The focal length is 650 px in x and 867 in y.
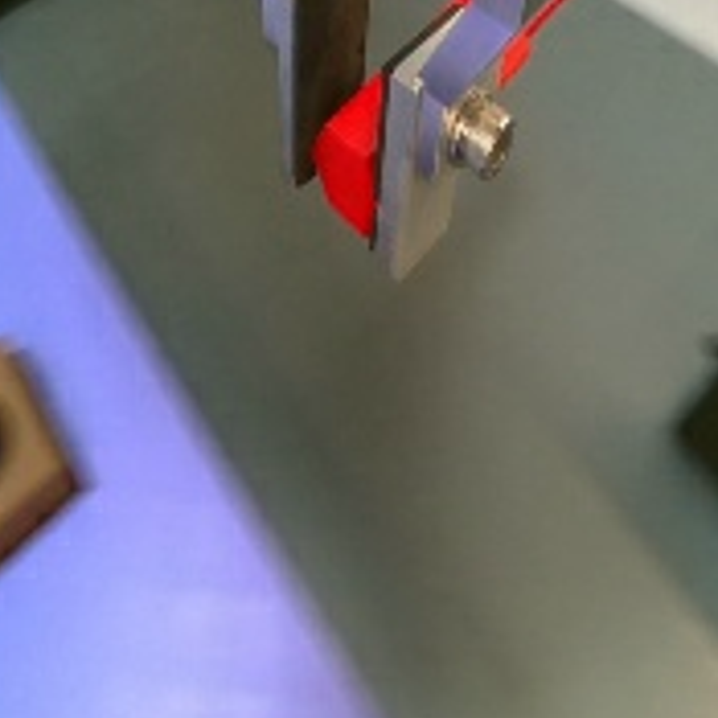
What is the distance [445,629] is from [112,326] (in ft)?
0.35

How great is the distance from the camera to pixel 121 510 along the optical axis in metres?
0.13

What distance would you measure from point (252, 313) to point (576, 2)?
0.18 m

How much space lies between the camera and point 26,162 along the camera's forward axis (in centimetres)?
16.6

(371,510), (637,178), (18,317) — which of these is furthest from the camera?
(637,178)

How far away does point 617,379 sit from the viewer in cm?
21.0

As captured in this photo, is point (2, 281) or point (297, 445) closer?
point (2, 281)

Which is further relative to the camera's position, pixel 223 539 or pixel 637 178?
pixel 637 178

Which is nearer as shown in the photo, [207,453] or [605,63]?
[207,453]

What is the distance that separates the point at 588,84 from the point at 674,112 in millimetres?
33

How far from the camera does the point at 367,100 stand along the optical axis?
0.15m

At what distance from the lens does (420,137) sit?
116mm

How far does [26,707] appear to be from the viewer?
11.8 centimetres

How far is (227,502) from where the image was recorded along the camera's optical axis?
0.440ft

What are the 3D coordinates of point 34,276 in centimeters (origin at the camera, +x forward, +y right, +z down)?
(15.3, -8.0, -1.5)

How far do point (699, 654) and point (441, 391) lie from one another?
8.8 cm

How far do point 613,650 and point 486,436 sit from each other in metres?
0.06

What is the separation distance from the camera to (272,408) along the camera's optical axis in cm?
20.2

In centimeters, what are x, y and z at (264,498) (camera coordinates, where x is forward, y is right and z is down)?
(19.0, -2.8, 3.1)

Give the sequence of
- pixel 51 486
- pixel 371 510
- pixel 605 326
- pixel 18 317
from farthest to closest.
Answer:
pixel 605 326, pixel 371 510, pixel 18 317, pixel 51 486

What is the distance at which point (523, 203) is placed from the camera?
0.23 meters

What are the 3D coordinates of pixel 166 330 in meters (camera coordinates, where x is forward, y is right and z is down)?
(0.210, -0.064, -0.007)

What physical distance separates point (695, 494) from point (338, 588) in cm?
10.8
